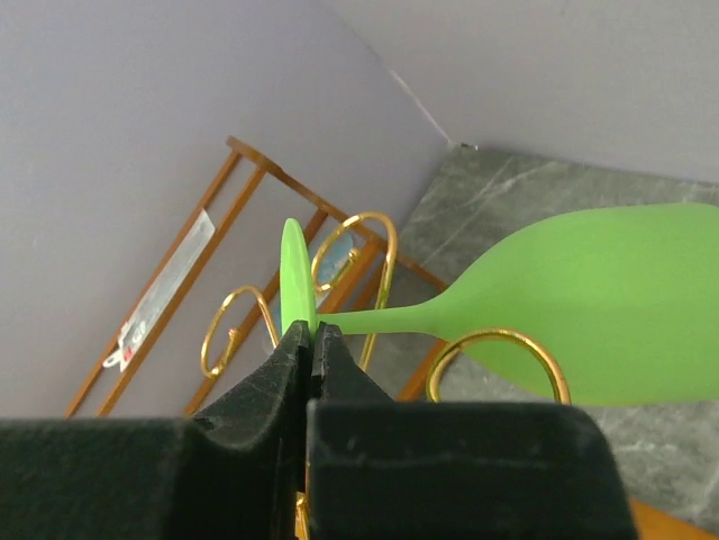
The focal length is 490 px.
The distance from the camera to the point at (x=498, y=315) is 6.8 in.
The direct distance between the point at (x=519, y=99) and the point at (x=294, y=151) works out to 11.1 in.
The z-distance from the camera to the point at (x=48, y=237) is 20.7 in.
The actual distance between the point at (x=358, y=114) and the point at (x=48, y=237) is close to 16.4 in.
